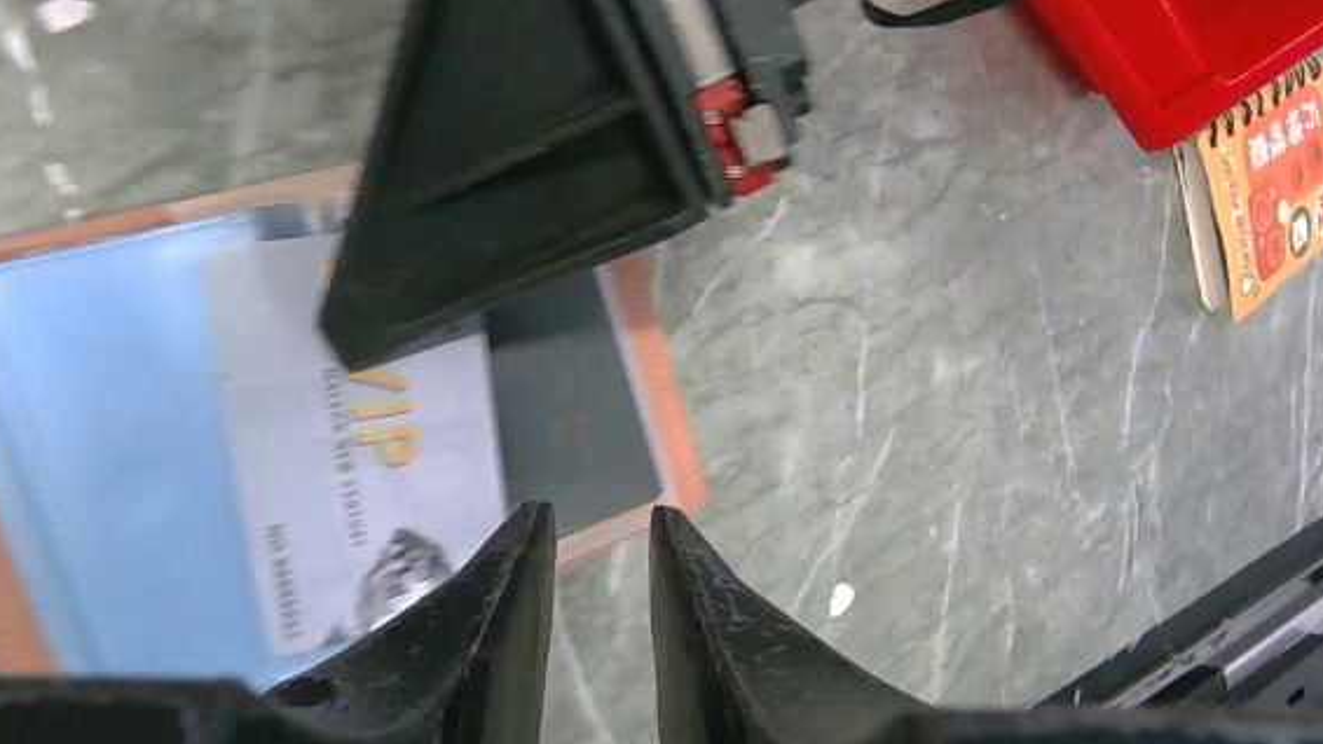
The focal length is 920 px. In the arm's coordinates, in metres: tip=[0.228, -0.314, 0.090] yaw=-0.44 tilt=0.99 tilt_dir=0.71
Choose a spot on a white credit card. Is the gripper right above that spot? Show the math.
White credit card: pixel (368, 469)
Spot straight below the gripper: (454, 496)
Error right in the picture ≈ -0.020 m
Error up in the picture ≈ 0.007 m
Picture right, in the arm's axes = (cos(yaw), sin(yaw)) = (cos(-0.44), sin(-0.44)) = (0.905, -0.426)
Picture up, in the arm's axes = (-sin(yaw), cos(yaw)) = (0.426, 0.905)
Move = error right · picture right + error up · picture up = -0.020 · (0.905, -0.426) + 0.007 · (0.426, 0.905) = (-0.015, 0.015) m
New position = tip + move = (0.228, -0.314) + (-0.015, 0.015) = (0.213, -0.299) m
Length of the move = √((-0.015)² + 0.015²) = 0.021 m
Lined up (within 0.02 m)? 0.021 ≥ 0.02, so no
